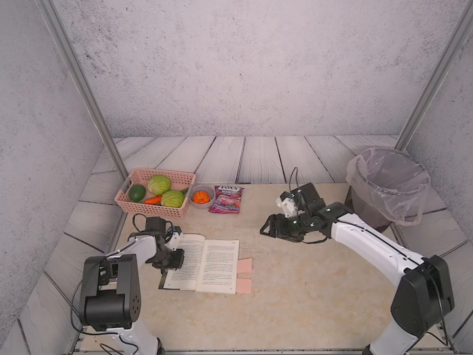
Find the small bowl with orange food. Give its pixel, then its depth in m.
(201, 196), 1.102 m
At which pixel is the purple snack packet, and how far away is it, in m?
(226, 199), 1.148 m
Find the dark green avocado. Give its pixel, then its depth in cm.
(137, 192), 115.8 cm
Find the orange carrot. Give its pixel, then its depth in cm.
(155, 200), 113.1 cm
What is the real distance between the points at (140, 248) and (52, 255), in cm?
34.7
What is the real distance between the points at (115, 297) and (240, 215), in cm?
70.1
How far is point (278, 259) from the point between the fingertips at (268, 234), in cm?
18.9
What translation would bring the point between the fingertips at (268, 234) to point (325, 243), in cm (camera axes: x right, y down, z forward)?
13.7, 0.4, -14.7
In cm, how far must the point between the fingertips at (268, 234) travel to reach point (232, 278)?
21.2
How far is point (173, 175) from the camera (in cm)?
119.3
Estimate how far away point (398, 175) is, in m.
0.972
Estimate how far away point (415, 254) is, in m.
0.491
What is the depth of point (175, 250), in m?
0.879
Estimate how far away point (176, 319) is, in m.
0.854
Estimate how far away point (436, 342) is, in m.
0.808
